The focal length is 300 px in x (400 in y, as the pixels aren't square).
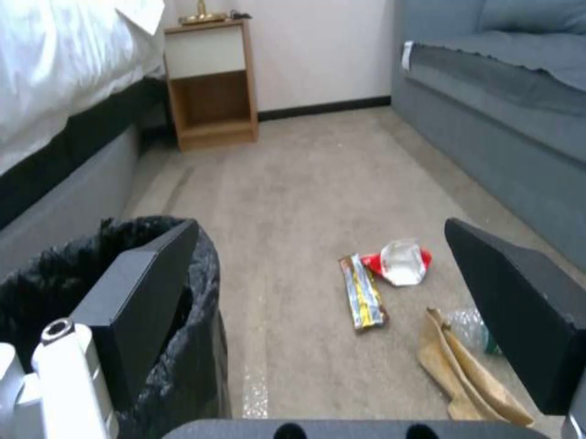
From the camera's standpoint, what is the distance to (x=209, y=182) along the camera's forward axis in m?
1.23

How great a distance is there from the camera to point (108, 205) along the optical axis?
96.2 centimetres

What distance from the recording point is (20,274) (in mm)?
335

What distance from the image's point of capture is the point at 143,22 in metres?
1.10

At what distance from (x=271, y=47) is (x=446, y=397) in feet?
5.30

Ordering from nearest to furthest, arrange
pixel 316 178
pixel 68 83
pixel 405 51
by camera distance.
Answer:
pixel 68 83 < pixel 316 178 < pixel 405 51

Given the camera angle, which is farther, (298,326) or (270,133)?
(270,133)

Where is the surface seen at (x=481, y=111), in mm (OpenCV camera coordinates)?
(579, -260, 918)

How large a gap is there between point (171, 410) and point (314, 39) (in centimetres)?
175.1

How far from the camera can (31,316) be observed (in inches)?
13.46

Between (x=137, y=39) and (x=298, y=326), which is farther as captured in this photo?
(x=137, y=39)

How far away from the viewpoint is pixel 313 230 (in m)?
0.89

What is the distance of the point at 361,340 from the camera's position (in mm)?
584

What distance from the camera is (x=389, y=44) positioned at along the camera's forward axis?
174.6 centimetres

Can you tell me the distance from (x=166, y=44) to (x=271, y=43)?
591mm

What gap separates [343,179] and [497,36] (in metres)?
0.80

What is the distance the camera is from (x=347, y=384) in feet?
1.69

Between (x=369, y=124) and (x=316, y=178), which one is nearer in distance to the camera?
(x=316, y=178)

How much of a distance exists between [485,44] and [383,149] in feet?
1.50

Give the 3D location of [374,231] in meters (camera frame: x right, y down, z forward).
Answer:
(0.230, 0.017, 0.860)

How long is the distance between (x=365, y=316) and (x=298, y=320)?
140 millimetres

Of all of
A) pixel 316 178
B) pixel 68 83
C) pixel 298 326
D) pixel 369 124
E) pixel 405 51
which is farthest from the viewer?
pixel 369 124

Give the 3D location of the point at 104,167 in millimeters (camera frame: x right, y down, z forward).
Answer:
(-612, -135, 954)
